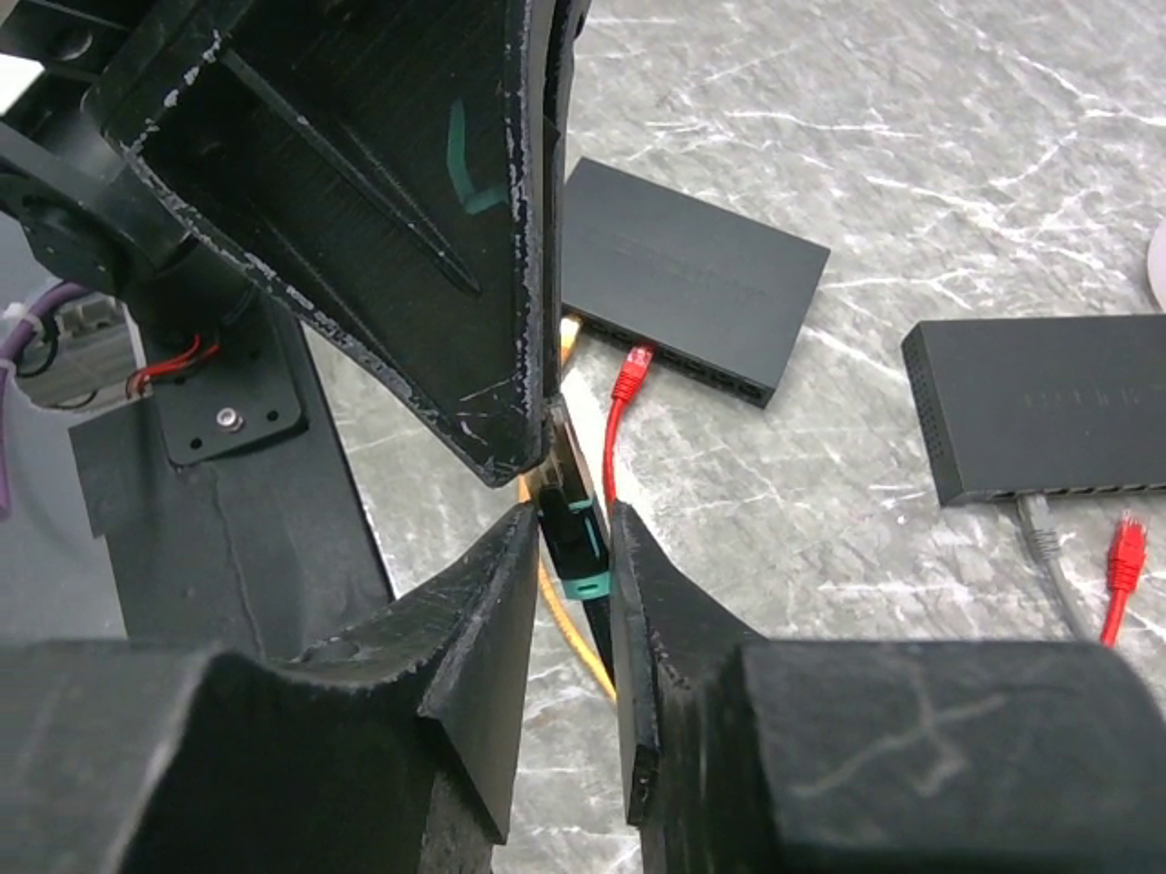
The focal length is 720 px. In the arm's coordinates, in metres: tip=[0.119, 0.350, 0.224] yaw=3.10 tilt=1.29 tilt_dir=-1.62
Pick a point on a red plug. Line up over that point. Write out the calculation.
Red plug: pixel (1126, 554)
Going straight down, the gripper lands at: (571, 522)
Gap right in the picture ≈ 0.278 m
Gap up in the picture ≈ 0.049 m (measured parallel to the ground, though from here the point appears below the landing spot)
Picture right, in the arm's axes = (cos(yaw), sin(yaw)) = (cos(3.10), sin(3.10)) = (-0.999, 0.042)
Picture up, in the arm's axes = (-sin(yaw), cos(yaw)) = (-0.042, -0.999)
Move = gap right · picture right + gap up · picture up = 0.278 · (-0.999, 0.042) + 0.049 · (-0.042, -0.999) = (-0.280, -0.037) m
Target = tip + move = (0.119, 0.350) + (-0.280, -0.037) = (-0.161, 0.313) m
Distance to move = √((-0.280)² + (-0.037)²) = 0.282 m
Lined up before the move (within 0.02 m)? 0.282 ≥ 0.02, so no
